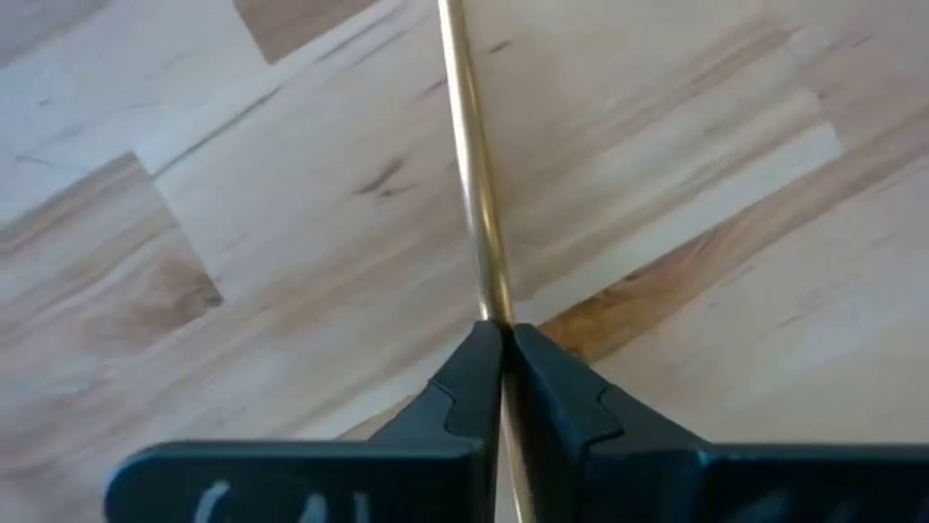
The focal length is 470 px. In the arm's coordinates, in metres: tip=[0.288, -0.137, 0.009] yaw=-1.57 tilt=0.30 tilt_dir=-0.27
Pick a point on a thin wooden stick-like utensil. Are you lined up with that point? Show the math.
Thin wooden stick-like utensil: at (468, 173)
Where the gripper would land: (504, 338)
Gap right in the picture ≈ -0.009 m
Gap up in the picture ≈ 0.040 m
Picture right, in the arm's axes = (cos(yaw), sin(yaw)) = (cos(-1.57), sin(-1.57)) = (0.001, -1.000)
Picture up, in the arm's axes = (-sin(yaw), cos(yaw)) = (1.000, 0.001)
Move = gap right · picture right + gap up · picture up = -0.009 · (0.001, -1.000) + 0.040 · (1.000, 0.001) = (0.040, 0.009) m
Goal = tip + move = (0.288, -0.137) + (0.040, 0.009) = (0.328, -0.128) m
Length of the move = √(0.040² + 0.009²) = 0.041 m
Lined up (within 0.02 m)? 0.041 ≥ 0.02, so no
